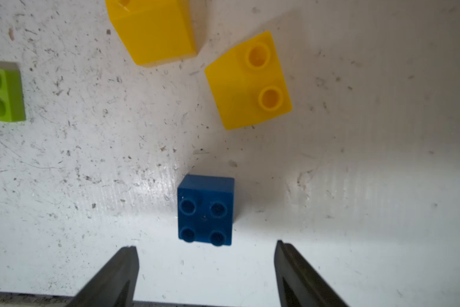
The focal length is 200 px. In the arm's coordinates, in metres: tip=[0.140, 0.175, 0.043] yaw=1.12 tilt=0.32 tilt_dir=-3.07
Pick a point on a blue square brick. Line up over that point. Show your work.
Blue square brick: at (205, 193)
Where the gripper would land: (209, 233)
Error right in the image ≈ -0.002 m
Error up in the image ≈ 0.023 m
Image right, in the arm's axes = (cos(yaw), sin(yaw)) = (cos(1.12), sin(1.12)) = (0.436, 0.900)
Image up, in the arm's axes = (-sin(yaw), cos(yaw)) = (-0.900, 0.436)
Move = error right × image right + error up × image up = -0.002 × (0.436, 0.900) + 0.023 × (-0.900, 0.436) = (-0.022, 0.008) m
Goal = tip + move = (0.140, 0.175) + (-0.022, 0.008) = (0.118, 0.183) m
Length of the move = √((-0.022)² + 0.008²) = 0.023 m
Lined up to begin with (within 0.02 m)? 0.023 ≥ 0.02, so no
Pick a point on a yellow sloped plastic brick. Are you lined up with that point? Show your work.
Yellow sloped plastic brick: at (246, 80)
Where the gripper would land: (209, 233)
Error right in the image ≈ 0.017 m
Error up in the image ≈ 0.077 m
Image right, in the arm's axes = (cos(yaw), sin(yaw)) = (cos(1.12), sin(1.12)) = (0.436, 0.900)
Image up, in the arm's axes = (-sin(yaw), cos(yaw)) = (-0.900, 0.436)
Move = error right × image right + error up × image up = 0.017 × (0.436, 0.900) + 0.077 × (-0.900, 0.436) = (-0.062, 0.049) m
Goal = tip + move = (0.140, 0.175) + (-0.062, 0.049) = (0.078, 0.224) m
Length of the move = √((-0.062)² + 0.049²) = 0.079 m
Lined up (within 0.02 m)? 0.079 ≥ 0.02, so no
